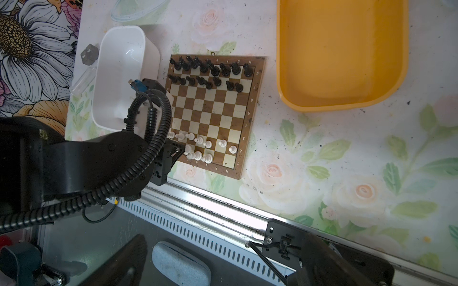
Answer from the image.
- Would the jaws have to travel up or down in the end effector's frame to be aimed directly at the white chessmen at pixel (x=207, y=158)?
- Down.
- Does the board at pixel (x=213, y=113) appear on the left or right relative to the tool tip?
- Left.
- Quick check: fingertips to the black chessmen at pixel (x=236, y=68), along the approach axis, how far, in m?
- Approximately 0.303 meters.
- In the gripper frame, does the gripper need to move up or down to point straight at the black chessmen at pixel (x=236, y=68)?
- Up.
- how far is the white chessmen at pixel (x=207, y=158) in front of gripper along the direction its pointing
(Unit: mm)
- Approximately 249 millimeters.
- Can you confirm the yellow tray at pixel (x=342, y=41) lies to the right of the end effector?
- Yes.
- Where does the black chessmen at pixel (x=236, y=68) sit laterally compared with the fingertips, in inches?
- Right 1.1 inches.
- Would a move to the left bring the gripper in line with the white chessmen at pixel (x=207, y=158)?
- Yes.
